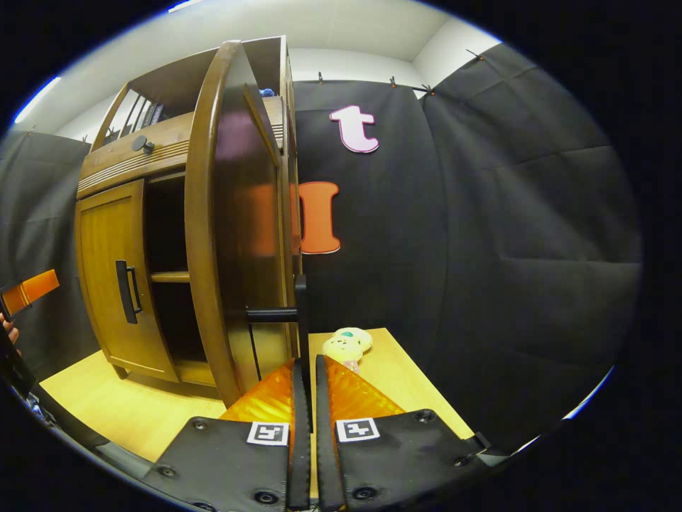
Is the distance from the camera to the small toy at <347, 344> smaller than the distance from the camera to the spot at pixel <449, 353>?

yes

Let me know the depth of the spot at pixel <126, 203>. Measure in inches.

11.5 inches

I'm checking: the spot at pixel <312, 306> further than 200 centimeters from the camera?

no

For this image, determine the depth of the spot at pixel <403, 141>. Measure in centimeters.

88.7 centimeters

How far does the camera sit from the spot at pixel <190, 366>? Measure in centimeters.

38.5 centimeters

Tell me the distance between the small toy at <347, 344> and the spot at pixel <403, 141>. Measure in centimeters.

96.6 centimeters

